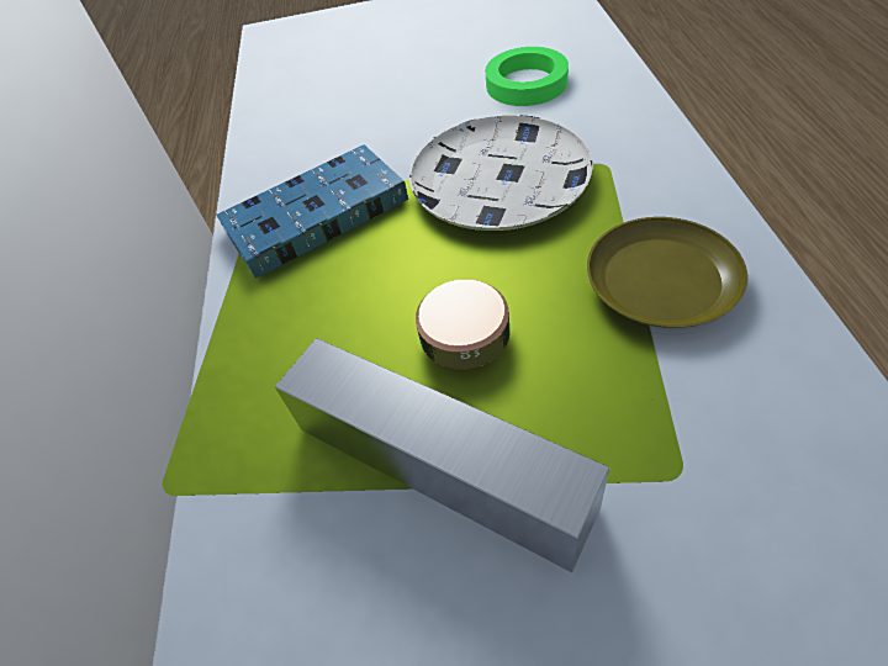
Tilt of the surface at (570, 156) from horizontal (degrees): 25
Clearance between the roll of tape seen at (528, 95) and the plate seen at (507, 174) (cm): 5.3
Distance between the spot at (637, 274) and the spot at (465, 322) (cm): 18.2
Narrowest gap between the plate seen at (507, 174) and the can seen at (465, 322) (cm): 8.5
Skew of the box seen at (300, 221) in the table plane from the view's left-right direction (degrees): 33
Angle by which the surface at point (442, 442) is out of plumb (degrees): 90
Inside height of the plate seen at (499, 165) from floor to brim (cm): 1.8
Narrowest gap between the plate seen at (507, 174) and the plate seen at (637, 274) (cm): 5.5
